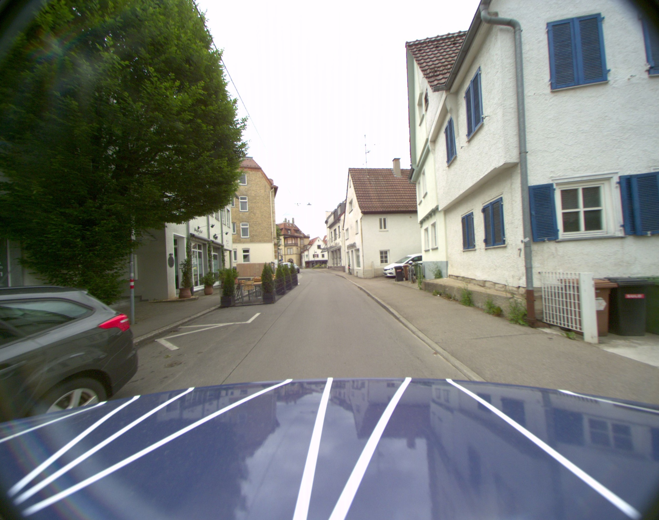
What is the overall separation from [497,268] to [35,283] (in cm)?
1057

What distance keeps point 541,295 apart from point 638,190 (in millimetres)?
2284

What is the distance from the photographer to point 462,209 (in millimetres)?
7390

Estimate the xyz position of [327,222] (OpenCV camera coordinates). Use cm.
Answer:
(-64, -712, 4146)

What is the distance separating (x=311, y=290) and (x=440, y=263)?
6.86 metres

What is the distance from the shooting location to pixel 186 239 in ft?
37.3

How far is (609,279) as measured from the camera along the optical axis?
160 inches

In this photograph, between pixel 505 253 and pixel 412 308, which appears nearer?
pixel 505 253

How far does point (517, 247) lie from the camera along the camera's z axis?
4600mm

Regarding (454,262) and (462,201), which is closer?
(462,201)

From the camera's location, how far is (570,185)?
4.19 meters

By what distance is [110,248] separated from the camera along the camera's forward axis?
5717 mm

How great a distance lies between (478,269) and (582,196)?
2.65m

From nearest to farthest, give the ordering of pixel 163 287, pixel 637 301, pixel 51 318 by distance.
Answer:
pixel 51 318, pixel 637 301, pixel 163 287

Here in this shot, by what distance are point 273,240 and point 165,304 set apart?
2187 cm

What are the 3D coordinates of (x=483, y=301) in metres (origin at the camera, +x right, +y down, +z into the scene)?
(3.71, 0.94, 5.61)

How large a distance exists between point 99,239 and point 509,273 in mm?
8838

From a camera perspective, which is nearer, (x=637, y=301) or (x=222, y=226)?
(x=637, y=301)

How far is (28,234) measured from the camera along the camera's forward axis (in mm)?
4545

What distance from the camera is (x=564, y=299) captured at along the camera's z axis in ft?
12.8

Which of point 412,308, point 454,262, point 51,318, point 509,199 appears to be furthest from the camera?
point 454,262

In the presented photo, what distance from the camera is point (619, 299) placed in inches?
144

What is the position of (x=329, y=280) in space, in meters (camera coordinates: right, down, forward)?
(-0.07, 1.47, 18.44)
